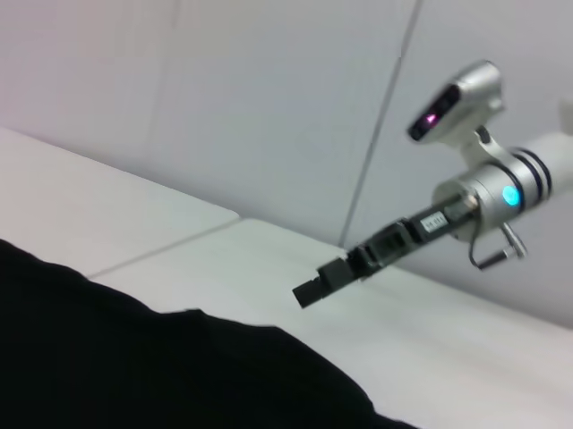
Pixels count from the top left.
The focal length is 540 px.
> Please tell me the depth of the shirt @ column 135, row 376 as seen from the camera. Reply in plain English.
In camera coordinates, the shirt @ column 135, row 376 has a depth of 40.0 cm.
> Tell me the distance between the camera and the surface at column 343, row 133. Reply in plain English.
The surface at column 343, row 133 has a depth from the camera of 87.2 cm.
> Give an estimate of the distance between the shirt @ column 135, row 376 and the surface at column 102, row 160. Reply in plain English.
The shirt @ column 135, row 376 and the surface at column 102, row 160 sit about 68.2 cm from each other.
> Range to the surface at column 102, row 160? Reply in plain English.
The camera's distance to the surface at column 102, row 160 comes out to 100.6 cm.
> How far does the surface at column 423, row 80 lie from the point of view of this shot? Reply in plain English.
In camera coordinates, the surface at column 423, row 80 has a depth of 82.2 cm.
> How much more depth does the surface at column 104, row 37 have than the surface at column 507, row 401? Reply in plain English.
The depth of the surface at column 104, row 37 minus the depth of the surface at column 507, row 401 comes out to 43.5 cm.
